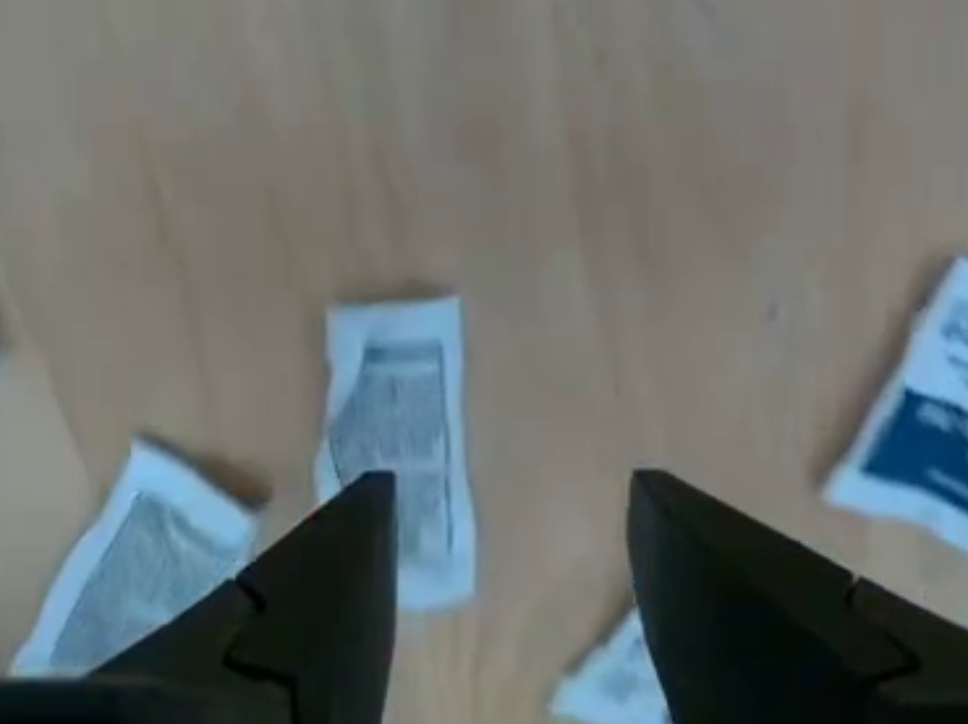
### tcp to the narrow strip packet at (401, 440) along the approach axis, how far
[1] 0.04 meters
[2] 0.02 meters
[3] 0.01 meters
[1]

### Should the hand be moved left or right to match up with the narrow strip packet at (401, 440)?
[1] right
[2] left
[2]

